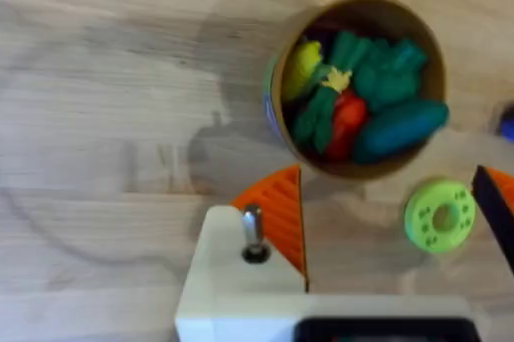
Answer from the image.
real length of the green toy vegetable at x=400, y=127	8cm
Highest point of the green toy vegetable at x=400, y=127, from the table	11cm
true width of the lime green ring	9cm
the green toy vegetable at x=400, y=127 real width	3cm
